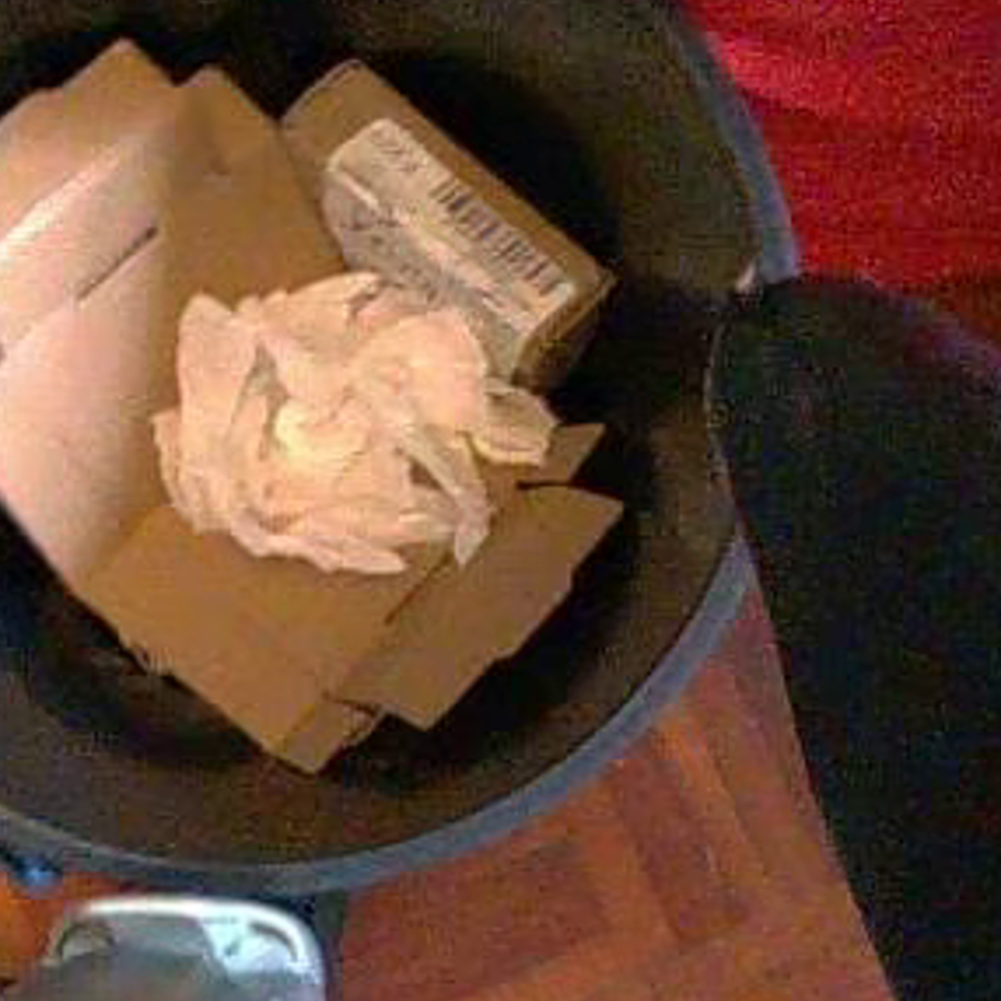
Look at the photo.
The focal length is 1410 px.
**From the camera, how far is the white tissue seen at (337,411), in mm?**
That's 515 mm.

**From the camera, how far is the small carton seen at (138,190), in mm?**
That's 495 mm.

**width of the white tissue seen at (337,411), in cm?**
Approximately 12.1 cm.

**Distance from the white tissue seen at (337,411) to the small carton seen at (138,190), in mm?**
Roughly 106 mm.

